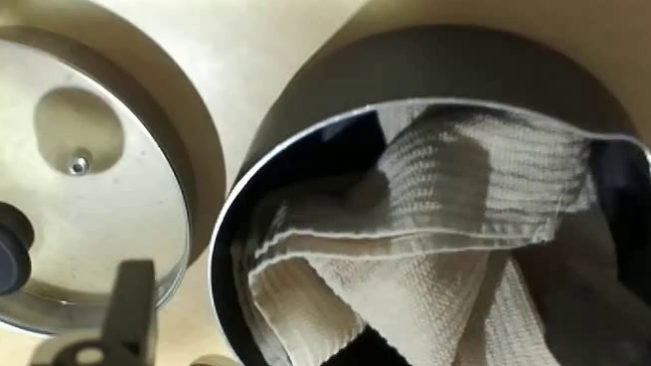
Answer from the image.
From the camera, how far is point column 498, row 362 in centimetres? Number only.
32.7
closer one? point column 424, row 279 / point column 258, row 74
point column 424, row 279
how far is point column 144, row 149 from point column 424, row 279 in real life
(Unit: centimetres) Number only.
17.5
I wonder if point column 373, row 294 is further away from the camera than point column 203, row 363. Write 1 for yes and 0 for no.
0
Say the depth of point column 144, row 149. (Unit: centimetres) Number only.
39.9
